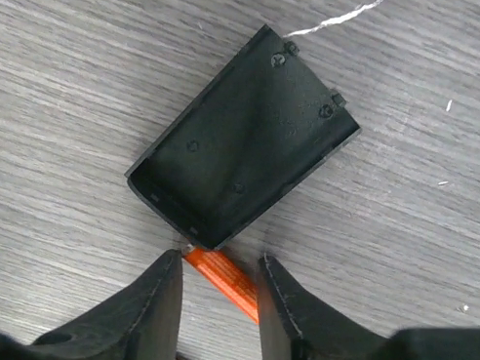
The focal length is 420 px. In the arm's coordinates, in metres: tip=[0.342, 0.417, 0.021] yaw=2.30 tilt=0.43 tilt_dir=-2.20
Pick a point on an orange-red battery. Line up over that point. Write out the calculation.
Orange-red battery: pixel (211, 262)
Spot straight below the gripper: (218, 258)
Offset right in the picture ≈ -0.003 m
Offset up in the picture ≈ 0.000 m
Picture right, in the arm's axes = (cos(yaw), sin(yaw)) = (cos(2.30), sin(2.30)) = (-0.666, 0.746)
Picture up, in the arm's axes = (-sin(yaw), cos(yaw)) = (-0.746, -0.666)
Move = offset right × picture right + offset up × picture up = -0.003 × (-0.666, 0.746) + 0.000 × (-0.746, -0.666) = (0.002, -0.002) m
Goal = tip + move = (0.342, 0.417) + (0.002, -0.002) = (0.344, 0.415) m
Distance to move = √(0.002² + (-0.002)²) = 0.003 m
Lined up already (within 0.02 m)? 0.003 < 0.02, so yes
